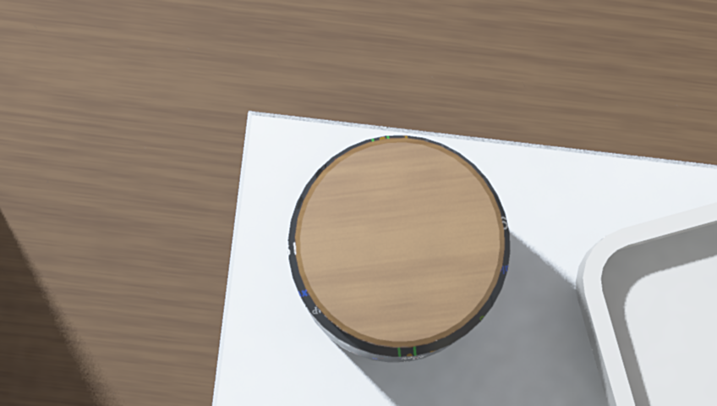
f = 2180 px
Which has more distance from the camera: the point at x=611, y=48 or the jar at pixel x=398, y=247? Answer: The point at x=611, y=48
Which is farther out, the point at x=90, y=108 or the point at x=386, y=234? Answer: The point at x=90, y=108
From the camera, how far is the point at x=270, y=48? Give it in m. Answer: 1.78 m
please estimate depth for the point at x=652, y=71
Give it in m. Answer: 1.78 m
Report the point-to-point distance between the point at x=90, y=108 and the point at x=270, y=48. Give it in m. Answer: 0.16 m
